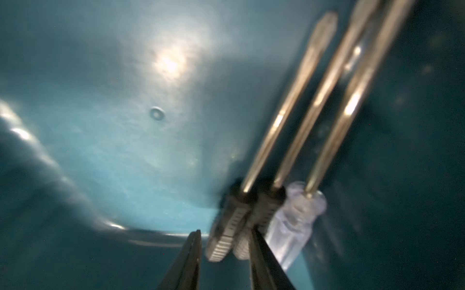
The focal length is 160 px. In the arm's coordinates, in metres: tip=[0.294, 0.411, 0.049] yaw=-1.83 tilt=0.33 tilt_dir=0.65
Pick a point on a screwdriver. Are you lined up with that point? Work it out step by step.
Screwdriver: at (228, 213)
Going straight down, the gripper lands at: (230, 230)
Gap right in the image ≈ -0.001 m
Gap up in the image ≈ 0.012 m
Image right, in the arm's axes = (cos(yaw), sin(yaw)) = (cos(-1.83), sin(-1.83)) = (-0.256, -0.967)
Image up, in the arm's axes = (-sin(yaw), cos(yaw)) = (0.967, -0.256)
Move = gap right · image right + gap up · image up = -0.001 · (-0.256, -0.967) + 0.012 · (0.967, -0.256) = (0.012, -0.002) m
New position = tip + move = (0.294, 0.411) + (0.012, -0.002) = (0.306, 0.409) m
Distance to move = √(0.012² + (-0.002)²) = 0.012 m
Lined up (within 0.02 m)? 0.012 < 0.02, so yes
